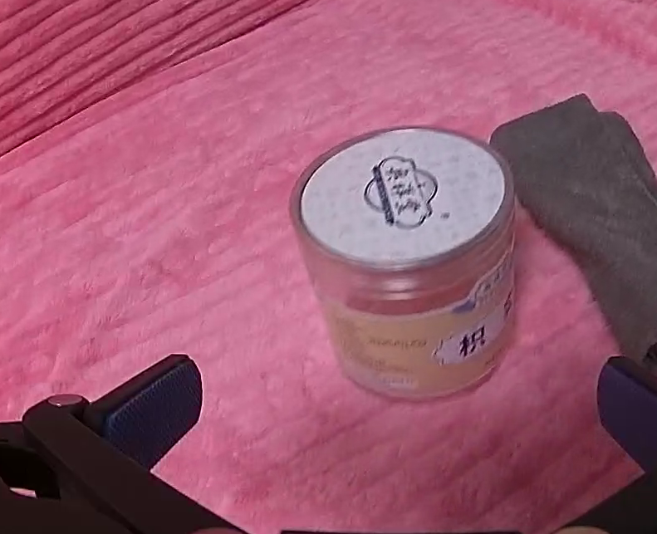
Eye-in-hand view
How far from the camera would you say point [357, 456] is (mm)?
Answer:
Around 242 millimetres
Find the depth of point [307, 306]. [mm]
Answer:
Around 306 millimetres
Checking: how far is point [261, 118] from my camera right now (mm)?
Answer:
Around 442 millimetres
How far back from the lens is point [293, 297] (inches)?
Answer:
Around 12.3 inches
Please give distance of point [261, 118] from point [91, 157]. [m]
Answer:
Around 0.140 metres
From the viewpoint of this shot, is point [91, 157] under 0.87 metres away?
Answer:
Yep
